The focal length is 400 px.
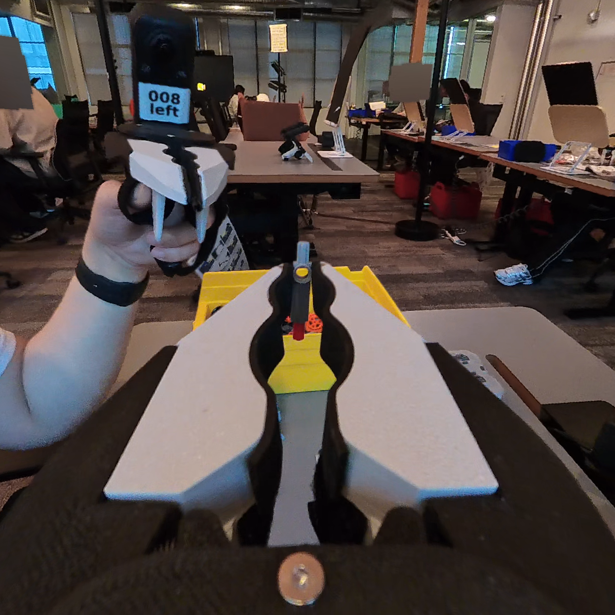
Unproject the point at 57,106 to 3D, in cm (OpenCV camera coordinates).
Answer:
(-214.6, -172.6, 339.6)

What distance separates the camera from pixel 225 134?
3.10m

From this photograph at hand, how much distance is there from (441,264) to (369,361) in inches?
115.80

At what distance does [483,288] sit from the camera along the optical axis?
251.4cm

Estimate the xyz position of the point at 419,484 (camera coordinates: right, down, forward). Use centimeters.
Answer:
(1.8, 2.9, 6.5)

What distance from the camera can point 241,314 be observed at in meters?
0.11

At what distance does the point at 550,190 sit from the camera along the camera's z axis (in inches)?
89.28

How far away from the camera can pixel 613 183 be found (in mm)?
1911

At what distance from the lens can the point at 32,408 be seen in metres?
0.41

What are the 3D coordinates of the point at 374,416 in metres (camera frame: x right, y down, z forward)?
(0.013, 0.021, 0.077)

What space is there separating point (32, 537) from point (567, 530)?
0.258 feet

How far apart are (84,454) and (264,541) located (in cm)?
34.8

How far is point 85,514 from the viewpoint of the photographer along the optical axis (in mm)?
62

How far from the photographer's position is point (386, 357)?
0.301ft

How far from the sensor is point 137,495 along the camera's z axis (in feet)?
0.21

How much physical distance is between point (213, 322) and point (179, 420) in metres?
0.03

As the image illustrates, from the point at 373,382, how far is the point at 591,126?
102.61 inches
